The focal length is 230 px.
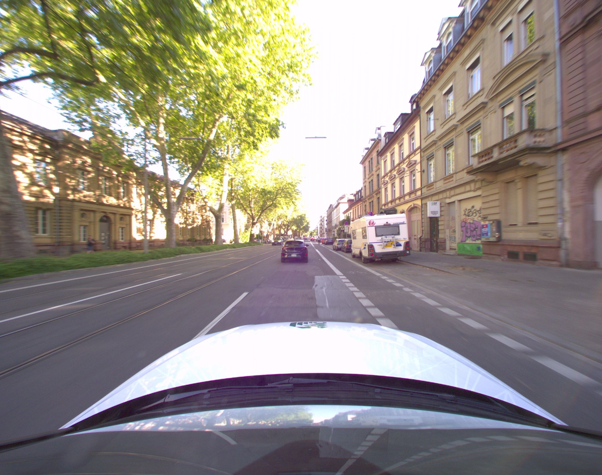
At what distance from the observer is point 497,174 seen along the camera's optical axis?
11.2 meters

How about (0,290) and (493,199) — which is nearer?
(0,290)

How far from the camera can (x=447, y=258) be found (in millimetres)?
12959

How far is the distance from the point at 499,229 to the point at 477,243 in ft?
6.86

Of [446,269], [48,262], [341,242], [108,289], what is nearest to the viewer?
[108,289]

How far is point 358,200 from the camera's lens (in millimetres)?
42761

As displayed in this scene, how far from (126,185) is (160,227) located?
883 cm

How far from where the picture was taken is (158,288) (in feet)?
22.6

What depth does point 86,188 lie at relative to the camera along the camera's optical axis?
2282cm

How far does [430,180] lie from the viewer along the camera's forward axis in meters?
18.1

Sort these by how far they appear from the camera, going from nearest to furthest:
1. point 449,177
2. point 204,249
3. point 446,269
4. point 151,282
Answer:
point 151,282 → point 446,269 → point 449,177 → point 204,249

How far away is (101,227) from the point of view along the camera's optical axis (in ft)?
80.7

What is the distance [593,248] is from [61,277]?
20.9 metres

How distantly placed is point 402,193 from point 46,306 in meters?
25.5

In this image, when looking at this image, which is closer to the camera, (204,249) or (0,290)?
(0,290)

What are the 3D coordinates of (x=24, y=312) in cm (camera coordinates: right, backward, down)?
(-599, -481, 162)

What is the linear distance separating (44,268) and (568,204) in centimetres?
2138

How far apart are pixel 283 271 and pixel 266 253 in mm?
12761

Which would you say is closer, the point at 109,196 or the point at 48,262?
the point at 48,262

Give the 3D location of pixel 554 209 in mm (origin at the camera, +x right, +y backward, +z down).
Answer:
(9590, -8655, -1002)

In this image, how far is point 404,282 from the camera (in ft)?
25.9

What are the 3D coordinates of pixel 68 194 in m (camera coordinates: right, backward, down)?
(-22.06, -21.03, -3.85)

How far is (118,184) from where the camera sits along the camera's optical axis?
86.3 feet
